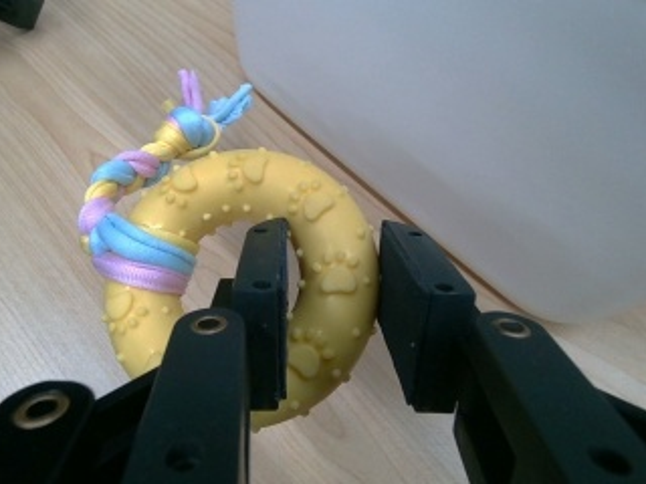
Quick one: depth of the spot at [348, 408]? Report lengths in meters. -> 0.191
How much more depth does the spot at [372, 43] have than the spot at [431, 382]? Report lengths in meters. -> 0.079
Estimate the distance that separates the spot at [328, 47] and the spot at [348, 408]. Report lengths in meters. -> 0.154
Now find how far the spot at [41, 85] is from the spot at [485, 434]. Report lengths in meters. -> 0.308
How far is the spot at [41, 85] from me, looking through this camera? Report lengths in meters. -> 0.263
